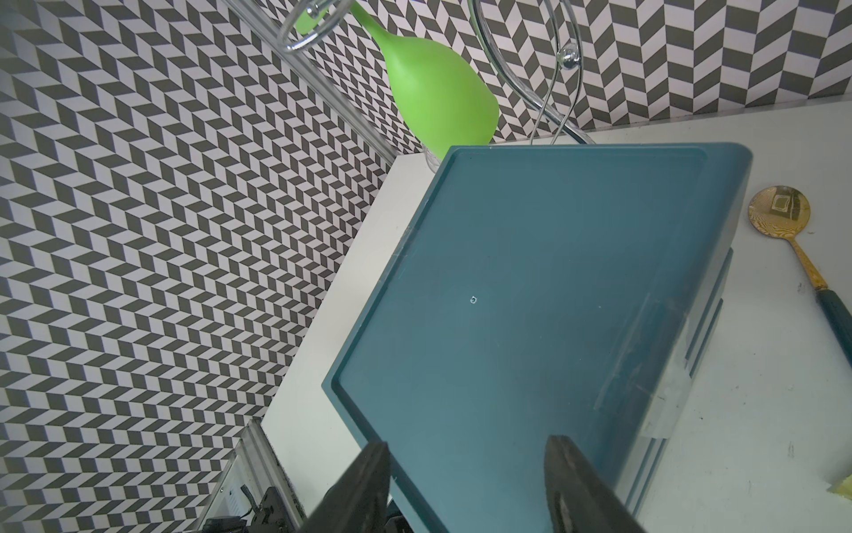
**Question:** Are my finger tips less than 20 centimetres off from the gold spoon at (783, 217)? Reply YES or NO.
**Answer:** NO

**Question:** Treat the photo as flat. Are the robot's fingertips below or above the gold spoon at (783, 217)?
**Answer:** below

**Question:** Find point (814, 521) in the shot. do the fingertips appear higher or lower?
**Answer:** higher

